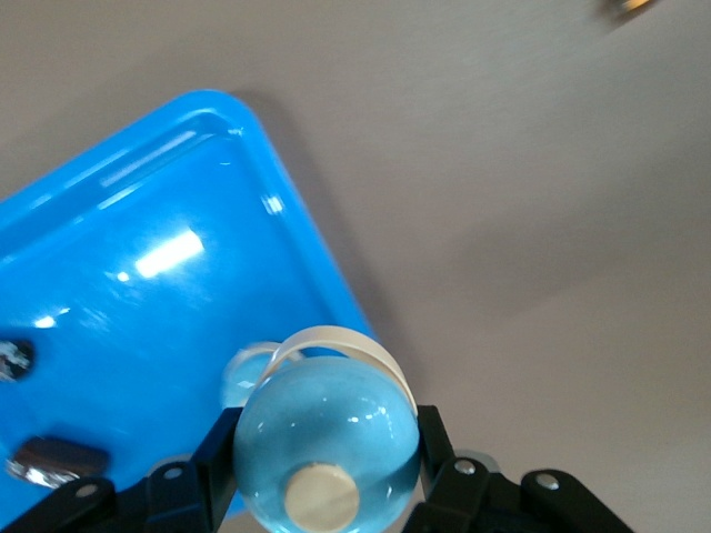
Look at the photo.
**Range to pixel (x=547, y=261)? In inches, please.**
11.8 inches

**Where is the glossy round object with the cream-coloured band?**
It is between the two fingers of the gripper, at the bottom of the picture.

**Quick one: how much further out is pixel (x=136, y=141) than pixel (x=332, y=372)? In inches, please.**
5.4 inches

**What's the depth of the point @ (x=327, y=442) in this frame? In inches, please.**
4.4 inches

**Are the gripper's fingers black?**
Yes, the gripper's fingers are black.

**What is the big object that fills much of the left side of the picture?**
It is a shiny plastic tray with a rounded corner.

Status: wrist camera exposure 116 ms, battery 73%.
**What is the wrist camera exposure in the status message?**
The wrist camera exposure is 116 ms.

